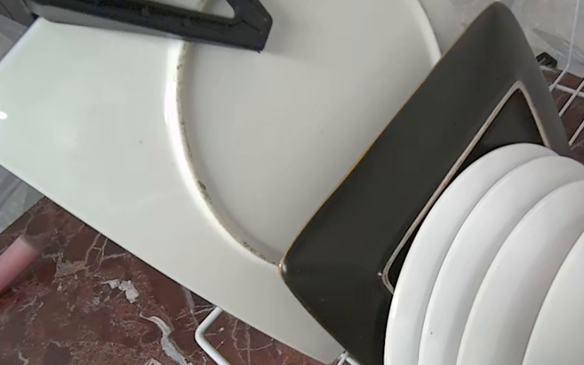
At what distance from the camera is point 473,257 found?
0.21 meters

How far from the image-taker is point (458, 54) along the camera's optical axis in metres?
0.26

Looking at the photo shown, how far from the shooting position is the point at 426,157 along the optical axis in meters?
0.24

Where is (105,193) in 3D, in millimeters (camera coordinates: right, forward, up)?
(-72, 225, -6)

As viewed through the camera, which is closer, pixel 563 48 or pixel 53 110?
pixel 53 110

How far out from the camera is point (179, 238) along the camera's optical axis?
234 mm

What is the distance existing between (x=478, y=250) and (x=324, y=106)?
0.337 ft

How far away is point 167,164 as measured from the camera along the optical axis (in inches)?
8.99

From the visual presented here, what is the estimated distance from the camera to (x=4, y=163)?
219 millimetres

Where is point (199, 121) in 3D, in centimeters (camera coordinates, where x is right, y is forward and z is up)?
(-3.6, 23.2, 2.3)

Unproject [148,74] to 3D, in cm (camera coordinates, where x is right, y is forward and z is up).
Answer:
(-5.3, 22.2, 3.8)

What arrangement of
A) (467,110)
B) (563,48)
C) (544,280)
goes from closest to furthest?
(544,280) < (467,110) < (563,48)

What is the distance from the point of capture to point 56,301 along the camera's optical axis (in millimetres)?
584

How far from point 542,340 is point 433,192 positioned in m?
0.09

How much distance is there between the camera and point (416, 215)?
232 millimetres

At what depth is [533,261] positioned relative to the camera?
20.1 centimetres

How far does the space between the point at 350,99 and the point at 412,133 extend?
0.04 m

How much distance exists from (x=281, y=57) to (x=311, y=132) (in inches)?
1.36

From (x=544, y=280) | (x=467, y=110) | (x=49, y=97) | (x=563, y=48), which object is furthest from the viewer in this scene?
(x=563, y=48)

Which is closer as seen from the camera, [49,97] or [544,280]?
[544,280]

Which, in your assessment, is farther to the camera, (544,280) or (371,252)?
(371,252)

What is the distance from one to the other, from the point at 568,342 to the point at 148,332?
0.42 metres

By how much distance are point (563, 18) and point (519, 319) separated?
1.481 feet
